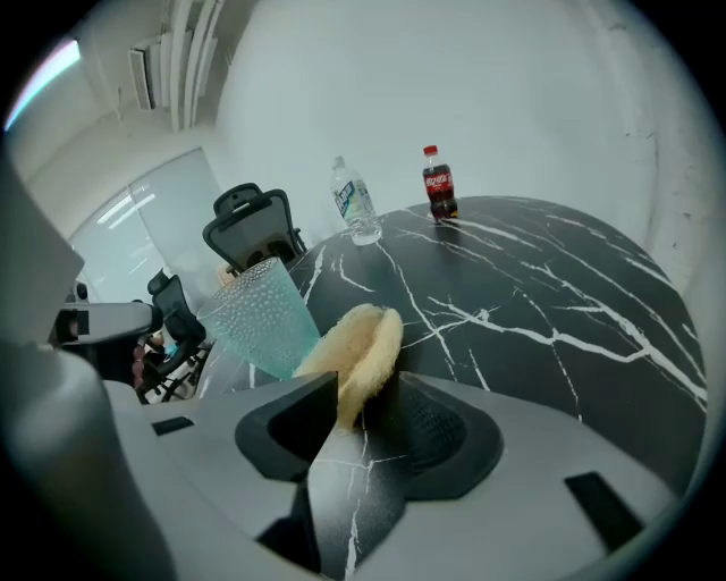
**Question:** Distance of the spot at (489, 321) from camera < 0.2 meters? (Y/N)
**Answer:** Y.

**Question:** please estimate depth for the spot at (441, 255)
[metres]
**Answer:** 0.230 meters.

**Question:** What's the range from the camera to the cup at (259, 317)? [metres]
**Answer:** 0.103 meters.

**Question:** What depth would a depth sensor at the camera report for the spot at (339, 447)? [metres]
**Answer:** 0.088 meters.

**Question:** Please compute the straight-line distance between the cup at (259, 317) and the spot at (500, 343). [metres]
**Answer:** 0.172 meters.

